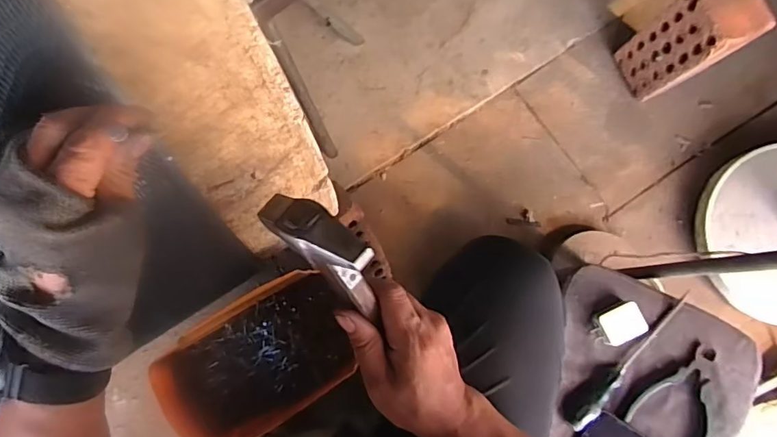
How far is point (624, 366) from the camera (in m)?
0.663
